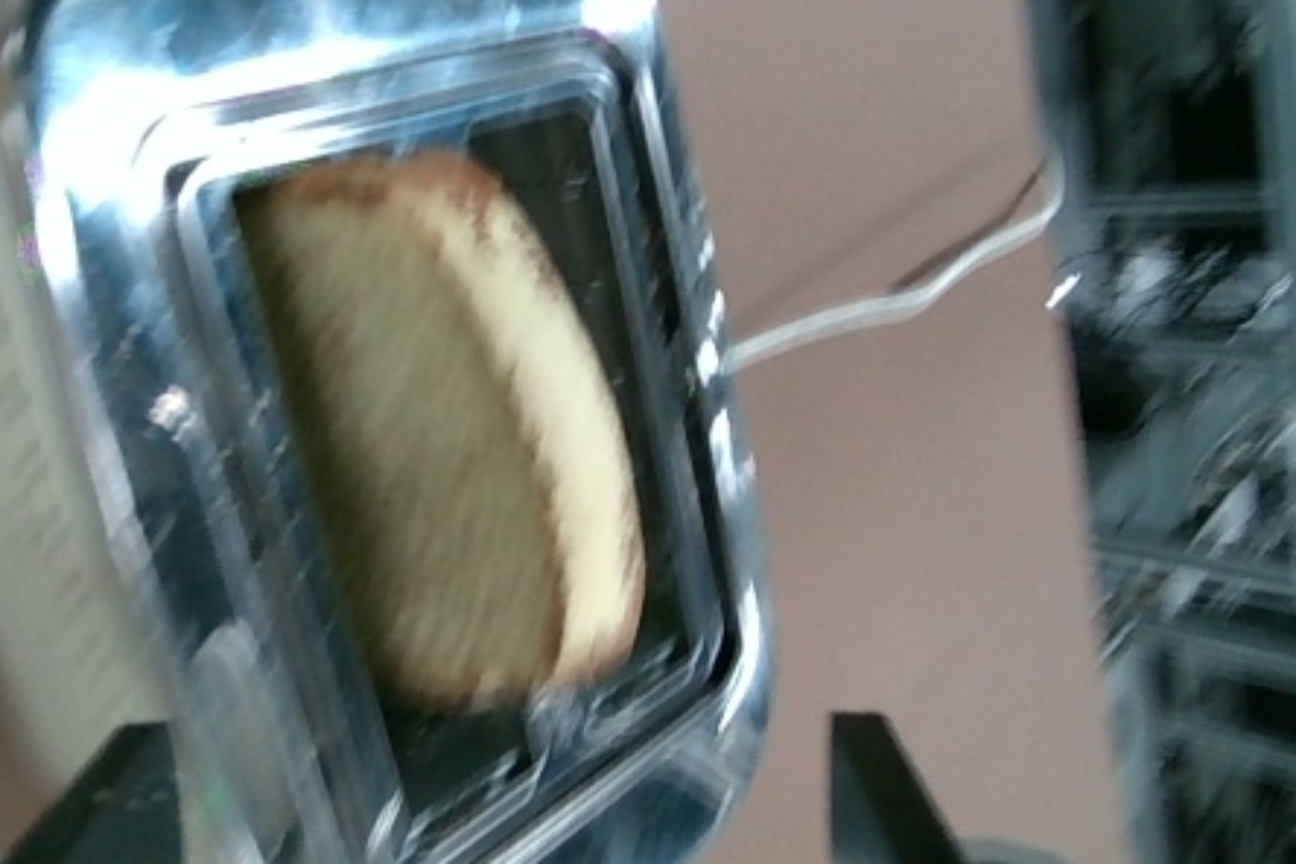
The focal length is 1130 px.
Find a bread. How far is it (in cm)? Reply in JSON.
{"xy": [462, 448], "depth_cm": 19.3}
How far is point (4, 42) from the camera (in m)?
0.172
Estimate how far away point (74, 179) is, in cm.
17.6
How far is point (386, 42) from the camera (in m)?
0.209
